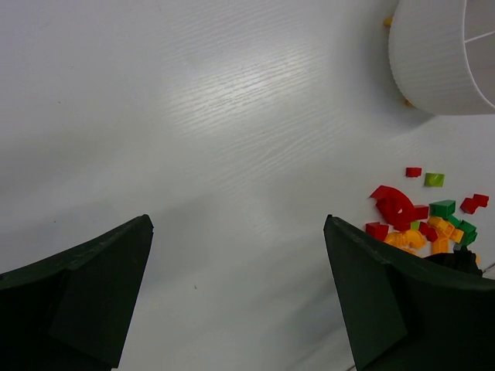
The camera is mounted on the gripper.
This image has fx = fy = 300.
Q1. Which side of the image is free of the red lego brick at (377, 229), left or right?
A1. left

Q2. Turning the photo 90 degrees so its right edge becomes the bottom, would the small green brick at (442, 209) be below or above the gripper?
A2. below

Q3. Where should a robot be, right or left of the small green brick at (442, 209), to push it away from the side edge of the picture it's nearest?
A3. right

